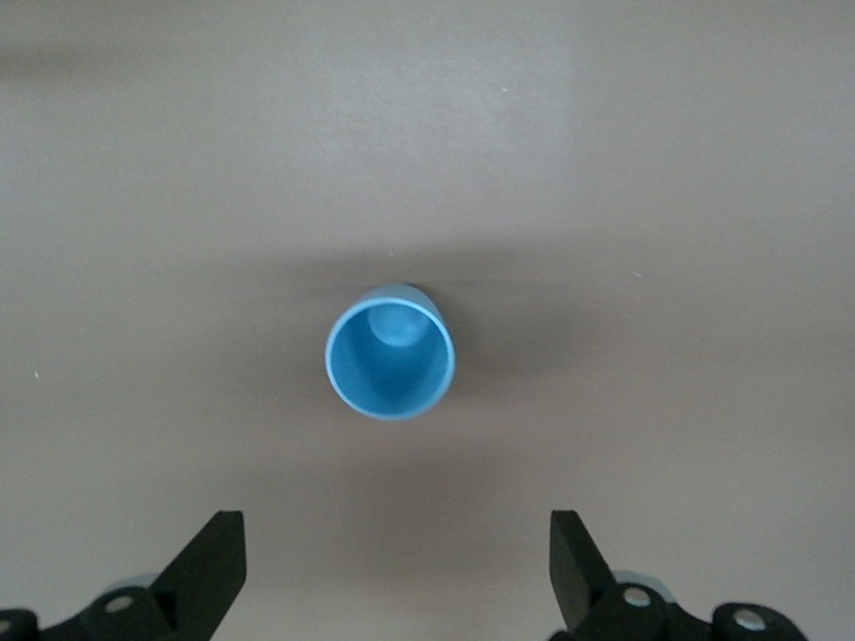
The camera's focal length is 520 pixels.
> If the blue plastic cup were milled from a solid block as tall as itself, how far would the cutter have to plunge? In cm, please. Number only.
10.3
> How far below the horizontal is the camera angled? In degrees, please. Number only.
74
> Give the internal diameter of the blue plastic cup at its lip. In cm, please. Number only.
7.4
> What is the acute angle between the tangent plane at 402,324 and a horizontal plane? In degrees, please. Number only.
1
